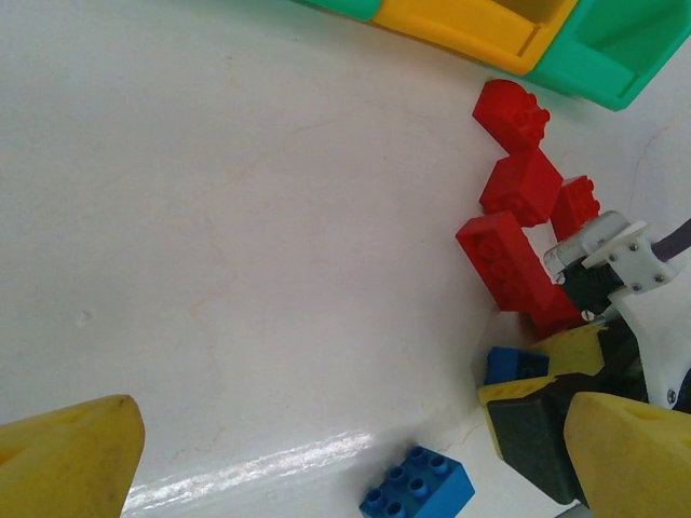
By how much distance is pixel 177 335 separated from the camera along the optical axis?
0.177m

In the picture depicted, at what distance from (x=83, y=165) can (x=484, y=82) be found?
0.827 feet

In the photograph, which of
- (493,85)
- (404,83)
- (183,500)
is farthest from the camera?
(493,85)

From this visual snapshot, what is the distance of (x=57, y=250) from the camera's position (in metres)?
0.158

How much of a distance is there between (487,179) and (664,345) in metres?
0.147

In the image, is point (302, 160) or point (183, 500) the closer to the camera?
point (183, 500)

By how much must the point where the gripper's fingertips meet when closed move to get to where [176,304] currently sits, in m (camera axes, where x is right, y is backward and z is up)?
(-0.073, -0.084, 0.015)

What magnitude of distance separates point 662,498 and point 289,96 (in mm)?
205

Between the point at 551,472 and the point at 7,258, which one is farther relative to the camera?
the point at 551,472

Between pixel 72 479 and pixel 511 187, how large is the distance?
0.255 meters

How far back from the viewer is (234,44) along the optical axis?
0.660 feet

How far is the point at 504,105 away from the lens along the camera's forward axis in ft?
0.910

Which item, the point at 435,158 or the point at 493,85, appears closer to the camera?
the point at 435,158

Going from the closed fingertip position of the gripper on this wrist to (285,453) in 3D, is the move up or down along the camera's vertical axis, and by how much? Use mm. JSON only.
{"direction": "down", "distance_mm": 56}

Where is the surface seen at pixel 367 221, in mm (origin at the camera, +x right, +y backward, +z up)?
(12, -232, 20)

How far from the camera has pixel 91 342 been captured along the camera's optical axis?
0.526ft

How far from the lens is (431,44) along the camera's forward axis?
0.269 m

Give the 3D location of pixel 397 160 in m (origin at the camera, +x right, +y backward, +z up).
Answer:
(0.030, -0.247, 0.057)

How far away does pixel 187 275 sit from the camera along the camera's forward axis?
0.181m

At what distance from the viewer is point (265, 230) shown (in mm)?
201

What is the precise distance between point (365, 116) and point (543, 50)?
124 millimetres

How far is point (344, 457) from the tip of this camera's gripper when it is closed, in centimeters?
13.6

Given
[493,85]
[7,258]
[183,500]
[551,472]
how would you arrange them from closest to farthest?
[7,258]
[183,500]
[551,472]
[493,85]

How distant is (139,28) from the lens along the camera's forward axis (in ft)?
0.588

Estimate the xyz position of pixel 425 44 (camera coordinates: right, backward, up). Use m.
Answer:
(0.051, -0.268, 0.135)

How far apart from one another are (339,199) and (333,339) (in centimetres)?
7.3

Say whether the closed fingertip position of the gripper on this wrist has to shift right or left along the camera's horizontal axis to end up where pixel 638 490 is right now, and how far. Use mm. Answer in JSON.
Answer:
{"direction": "right", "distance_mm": 48}
